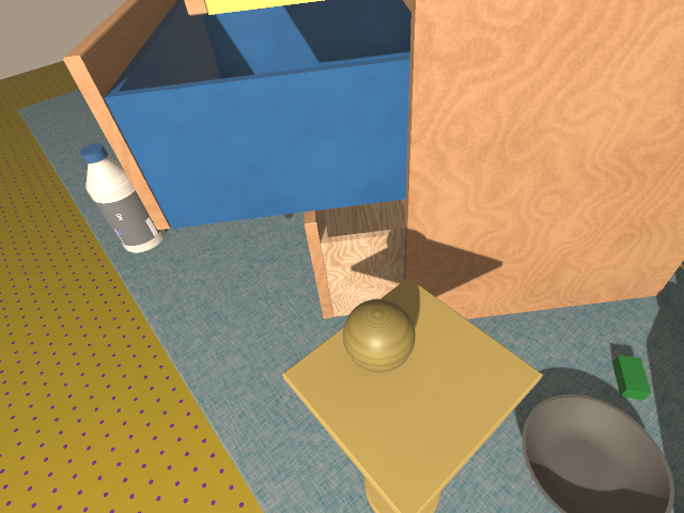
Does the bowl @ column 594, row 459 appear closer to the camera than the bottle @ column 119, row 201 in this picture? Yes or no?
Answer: yes
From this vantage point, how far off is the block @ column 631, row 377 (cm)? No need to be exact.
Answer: 41 cm
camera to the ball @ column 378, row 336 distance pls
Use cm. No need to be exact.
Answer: 20 cm
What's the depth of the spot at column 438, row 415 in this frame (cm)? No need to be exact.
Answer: 21 cm
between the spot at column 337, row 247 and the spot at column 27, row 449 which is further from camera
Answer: the spot at column 27, row 449
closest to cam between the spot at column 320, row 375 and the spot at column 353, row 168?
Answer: the spot at column 320, row 375
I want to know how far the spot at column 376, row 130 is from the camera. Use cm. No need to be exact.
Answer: 33 cm
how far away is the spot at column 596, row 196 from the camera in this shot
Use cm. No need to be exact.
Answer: 37 cm
